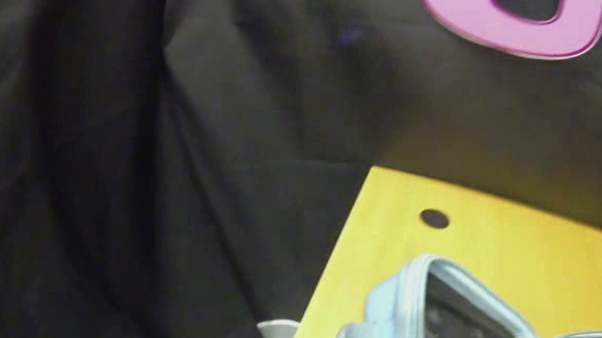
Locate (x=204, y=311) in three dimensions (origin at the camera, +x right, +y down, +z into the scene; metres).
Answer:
(-0.258, 0.398, 0.754)

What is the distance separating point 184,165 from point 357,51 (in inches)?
17.07

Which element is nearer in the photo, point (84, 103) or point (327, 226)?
point (84, 103)

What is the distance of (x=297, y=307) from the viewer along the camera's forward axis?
39.06 inches

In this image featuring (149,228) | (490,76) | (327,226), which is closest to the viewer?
(490,76)

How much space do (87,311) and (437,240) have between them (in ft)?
2.262

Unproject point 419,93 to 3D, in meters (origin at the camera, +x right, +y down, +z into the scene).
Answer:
(0.203, -0.163, 0.559)

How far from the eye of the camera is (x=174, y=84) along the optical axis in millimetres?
642

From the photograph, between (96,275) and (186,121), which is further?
(186,121)

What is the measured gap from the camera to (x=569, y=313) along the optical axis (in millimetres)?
365

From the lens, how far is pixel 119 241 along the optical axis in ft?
1.904

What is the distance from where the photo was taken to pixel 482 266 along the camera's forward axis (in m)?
0.473

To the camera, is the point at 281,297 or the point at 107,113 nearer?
the point at 107,113

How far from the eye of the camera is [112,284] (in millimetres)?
568

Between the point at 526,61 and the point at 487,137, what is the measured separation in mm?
190

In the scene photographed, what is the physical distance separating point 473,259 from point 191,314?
26.42 inches

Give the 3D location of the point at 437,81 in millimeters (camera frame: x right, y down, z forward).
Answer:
(226, -187, 531)

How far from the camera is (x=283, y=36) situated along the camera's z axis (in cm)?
56.8

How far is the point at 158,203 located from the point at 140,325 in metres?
0.323

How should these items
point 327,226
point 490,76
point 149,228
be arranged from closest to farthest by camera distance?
1. point 490,76
2. point 149,228
3. point 327,226

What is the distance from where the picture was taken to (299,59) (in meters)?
0.589

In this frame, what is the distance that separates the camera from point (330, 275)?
458 mm

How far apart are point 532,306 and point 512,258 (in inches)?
4.61
